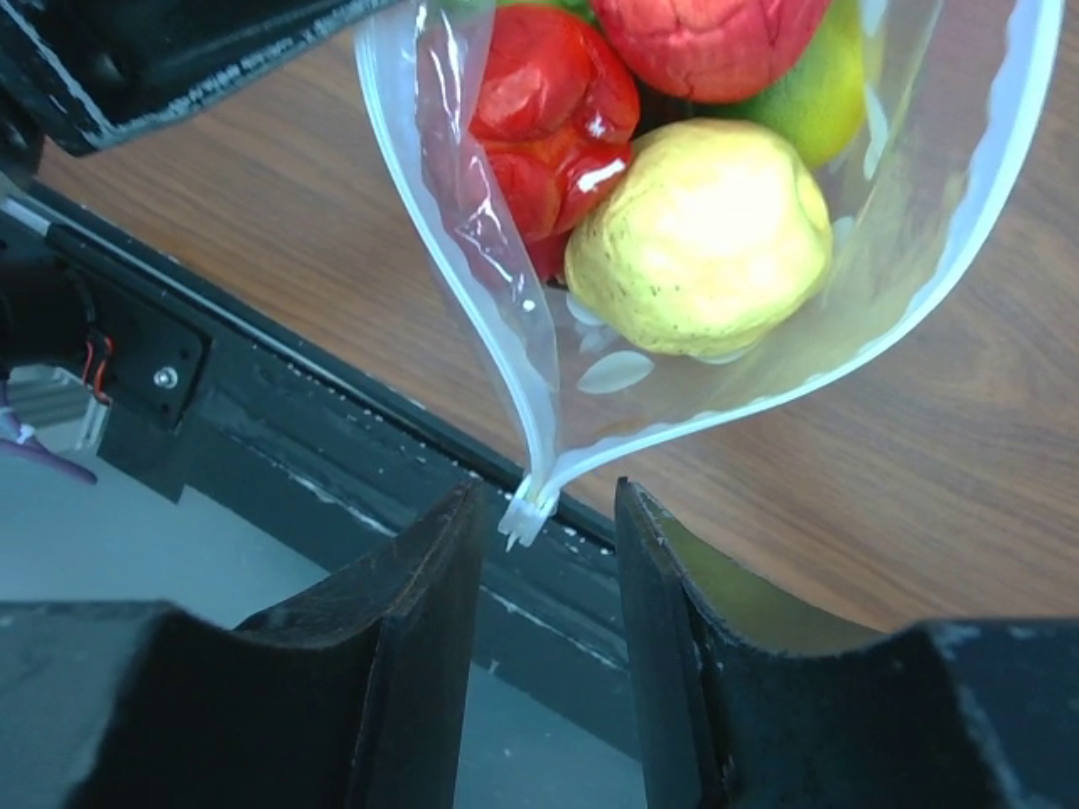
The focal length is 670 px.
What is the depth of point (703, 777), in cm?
6.7
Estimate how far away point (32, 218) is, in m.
0.421
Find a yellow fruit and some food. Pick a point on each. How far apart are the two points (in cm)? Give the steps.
Yellow fruit: at (705, 248), depth: about 18.4 cm
Food: at (557, 117), depth: about 16.6 cm
Gap in the image plane: about 5.0 cm
Depth gap = 18.4 - 16.6 = 1.8 cm
Total distance = sqrt(gap in the image plane^2 + depth gap^2) = sqrt(5.0^2 + 1.8^2) = 5.3 cm
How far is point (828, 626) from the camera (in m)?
0.075
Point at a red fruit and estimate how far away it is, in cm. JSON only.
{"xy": [710, 51], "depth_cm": 15.8}
